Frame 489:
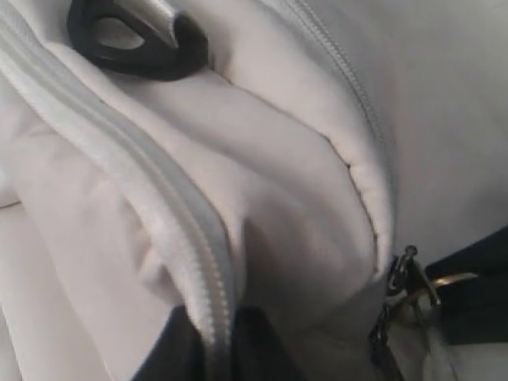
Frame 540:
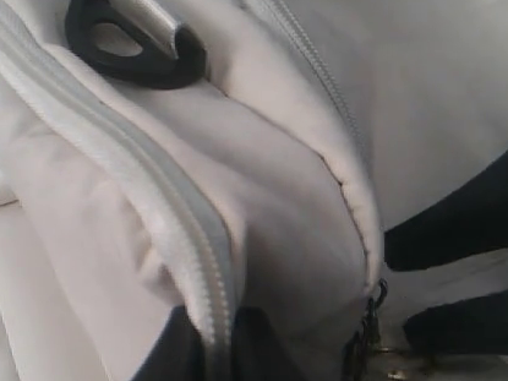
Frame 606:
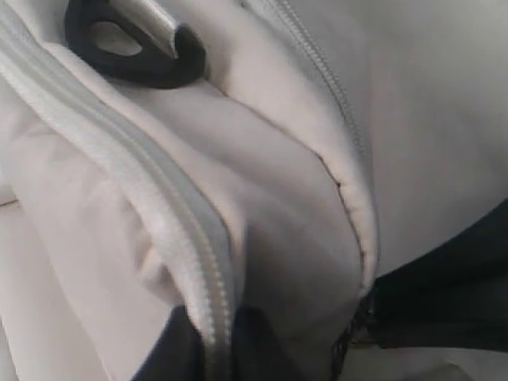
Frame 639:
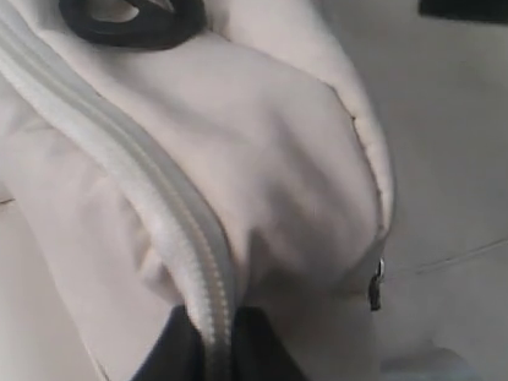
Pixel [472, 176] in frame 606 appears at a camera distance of 271 mm.
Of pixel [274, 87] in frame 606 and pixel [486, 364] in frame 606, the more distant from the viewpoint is pixel [486, 364] in frame 606.
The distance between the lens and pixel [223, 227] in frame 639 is 114 mm.
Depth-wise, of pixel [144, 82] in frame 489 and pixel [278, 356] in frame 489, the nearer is pixel [278, 356] in frame 489.
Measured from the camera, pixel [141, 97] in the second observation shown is 146 mm away.
